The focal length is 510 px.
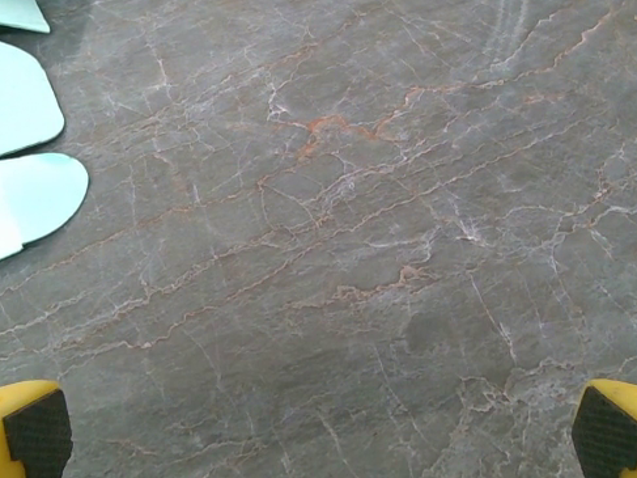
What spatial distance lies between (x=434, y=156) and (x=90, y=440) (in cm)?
15.8

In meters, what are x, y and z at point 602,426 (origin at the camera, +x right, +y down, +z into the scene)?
(0.048, 0.031, 0.087)

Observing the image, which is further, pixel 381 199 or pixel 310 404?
pixel 381 199

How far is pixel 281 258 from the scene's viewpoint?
0.604ft

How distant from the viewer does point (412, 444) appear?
0.480 feet

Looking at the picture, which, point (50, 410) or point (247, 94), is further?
point (247, 94)

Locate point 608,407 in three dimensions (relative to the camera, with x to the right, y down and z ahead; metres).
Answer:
(0.048, 0.028, 0.084)

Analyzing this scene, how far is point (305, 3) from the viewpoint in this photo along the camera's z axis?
0.28 meters

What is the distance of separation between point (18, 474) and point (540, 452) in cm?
12.7

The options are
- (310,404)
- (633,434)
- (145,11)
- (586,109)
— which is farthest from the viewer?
(145,11)

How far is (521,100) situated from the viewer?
0.23m

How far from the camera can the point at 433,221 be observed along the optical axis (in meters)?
0.19

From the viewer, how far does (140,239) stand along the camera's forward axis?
0.19 m

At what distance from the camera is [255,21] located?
0.892ft

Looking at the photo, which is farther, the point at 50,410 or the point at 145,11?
the point at 145,11

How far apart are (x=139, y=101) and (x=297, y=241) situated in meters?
0.11

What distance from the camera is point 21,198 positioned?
194 millimetres

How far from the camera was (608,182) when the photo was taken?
19.7cm

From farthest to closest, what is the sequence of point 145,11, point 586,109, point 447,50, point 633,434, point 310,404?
1. point 145,11
2. point 447,50
3. point 586,109
4. point 310,404
5. point 633,434

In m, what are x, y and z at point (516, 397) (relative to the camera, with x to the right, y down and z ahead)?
(0.058, 0.046, 0.152)

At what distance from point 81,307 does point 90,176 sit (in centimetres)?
6.2

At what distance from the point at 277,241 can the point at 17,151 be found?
0.404 ft

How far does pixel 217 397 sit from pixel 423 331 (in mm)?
67
